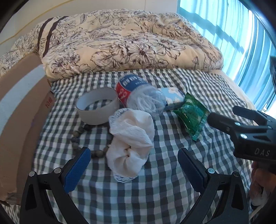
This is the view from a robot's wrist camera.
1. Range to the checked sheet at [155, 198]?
10.4 centimetres
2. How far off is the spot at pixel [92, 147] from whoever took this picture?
15.2 centimetres
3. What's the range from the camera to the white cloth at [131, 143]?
12.7 centimetres
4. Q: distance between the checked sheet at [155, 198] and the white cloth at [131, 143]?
8.0 centimetres
